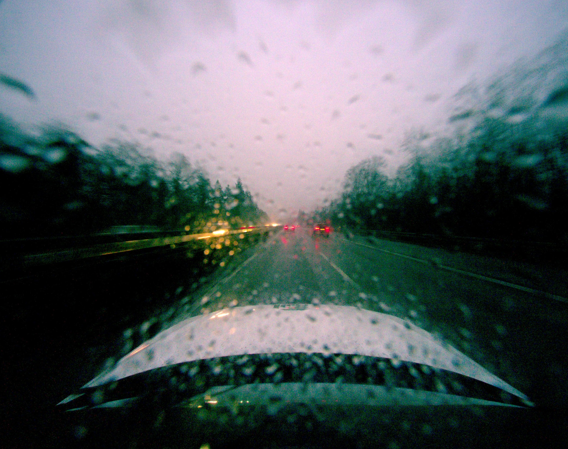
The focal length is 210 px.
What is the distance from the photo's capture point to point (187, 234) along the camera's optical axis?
797cm

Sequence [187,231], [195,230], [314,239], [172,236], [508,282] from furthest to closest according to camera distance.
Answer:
[314,239]
[195,230]
[187,231]
[172,236]
[508,282]

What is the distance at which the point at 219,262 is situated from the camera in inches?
333

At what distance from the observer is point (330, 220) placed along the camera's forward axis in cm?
2437

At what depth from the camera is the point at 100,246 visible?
14.0ft

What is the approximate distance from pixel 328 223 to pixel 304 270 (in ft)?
59.1

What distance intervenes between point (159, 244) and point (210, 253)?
10.7 ft

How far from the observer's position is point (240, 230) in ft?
57.0

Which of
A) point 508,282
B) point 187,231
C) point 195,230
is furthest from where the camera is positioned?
point 195,230

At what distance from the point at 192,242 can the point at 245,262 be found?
2538mm

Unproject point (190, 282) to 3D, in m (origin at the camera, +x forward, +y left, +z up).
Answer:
(5.64, 2.59, -1.56)

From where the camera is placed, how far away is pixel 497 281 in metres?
5.43

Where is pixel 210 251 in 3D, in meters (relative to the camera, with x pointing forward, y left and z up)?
(10.68, 3.89, -1.39)

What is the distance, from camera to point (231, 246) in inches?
448

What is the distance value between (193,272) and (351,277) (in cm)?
452

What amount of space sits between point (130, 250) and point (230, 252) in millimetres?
5057

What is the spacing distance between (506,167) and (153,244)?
166ft

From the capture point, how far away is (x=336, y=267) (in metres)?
7.54

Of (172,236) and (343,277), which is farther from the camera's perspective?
(172,236)

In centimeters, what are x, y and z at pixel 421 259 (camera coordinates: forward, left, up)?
(901, -566, -151)

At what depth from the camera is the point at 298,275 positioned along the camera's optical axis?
6.29 meters

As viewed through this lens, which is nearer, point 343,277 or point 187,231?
point 343,277
